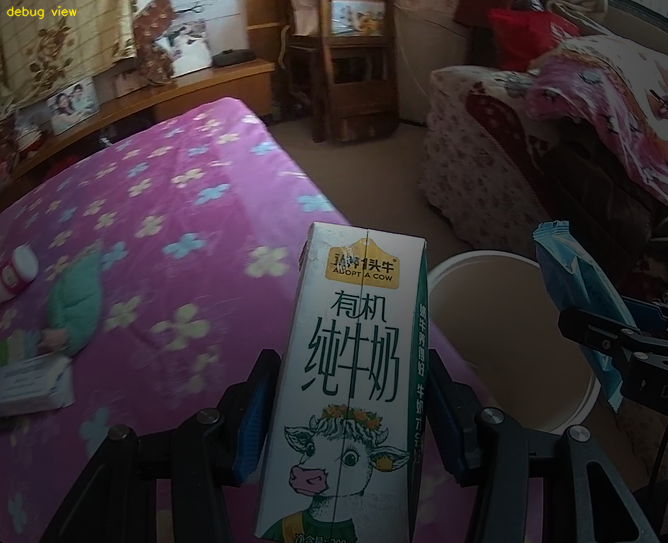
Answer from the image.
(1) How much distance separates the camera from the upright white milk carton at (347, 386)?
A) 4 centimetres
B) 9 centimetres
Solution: B
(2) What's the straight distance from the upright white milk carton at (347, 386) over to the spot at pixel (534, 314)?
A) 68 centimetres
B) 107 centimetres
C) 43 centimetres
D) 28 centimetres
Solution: C
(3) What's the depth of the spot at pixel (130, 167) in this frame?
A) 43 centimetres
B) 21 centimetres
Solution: A
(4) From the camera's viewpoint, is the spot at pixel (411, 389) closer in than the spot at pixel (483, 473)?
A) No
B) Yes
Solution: A
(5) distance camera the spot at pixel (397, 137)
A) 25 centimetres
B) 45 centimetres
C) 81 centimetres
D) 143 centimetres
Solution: D
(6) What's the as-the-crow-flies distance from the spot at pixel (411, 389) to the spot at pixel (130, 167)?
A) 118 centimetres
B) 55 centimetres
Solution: B
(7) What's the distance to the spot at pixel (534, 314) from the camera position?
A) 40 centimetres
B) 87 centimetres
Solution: A
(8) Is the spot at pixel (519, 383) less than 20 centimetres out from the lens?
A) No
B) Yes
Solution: A
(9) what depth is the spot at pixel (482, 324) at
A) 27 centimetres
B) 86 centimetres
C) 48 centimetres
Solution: C
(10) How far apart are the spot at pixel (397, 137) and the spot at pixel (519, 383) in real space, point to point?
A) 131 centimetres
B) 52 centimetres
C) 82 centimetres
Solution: A
